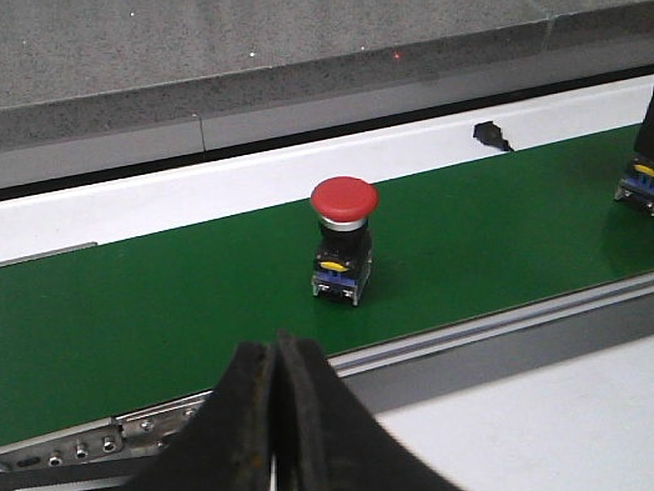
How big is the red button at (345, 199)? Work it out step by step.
Real size ≈ 3.7 cm
Endpoints: (311, 199), (378, 199)
Apparent size = 378 - 311 = 67 px
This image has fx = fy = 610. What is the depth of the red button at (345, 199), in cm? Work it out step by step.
Depth = focal length × real size / apparent size = 610 × 3.7 / 67 = 33.7 cm
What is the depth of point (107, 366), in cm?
36.4
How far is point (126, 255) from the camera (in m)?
0.438
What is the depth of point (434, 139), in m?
0.643
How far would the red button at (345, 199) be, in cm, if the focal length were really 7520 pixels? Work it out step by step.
Depth = focal length × real size / apparent size = 7520 × 3.7 / 67 = 415.3 cm
